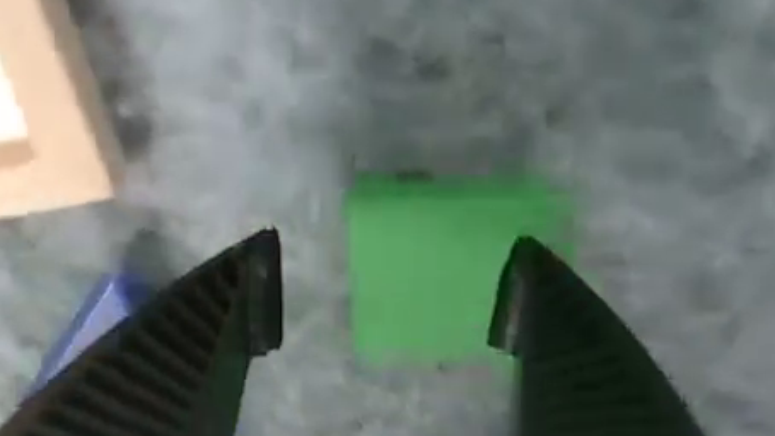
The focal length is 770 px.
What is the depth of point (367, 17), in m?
0.12
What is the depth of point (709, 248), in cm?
13.5
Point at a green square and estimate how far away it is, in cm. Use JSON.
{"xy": [451, 262], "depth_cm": 12.9}
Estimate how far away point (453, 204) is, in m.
0.12
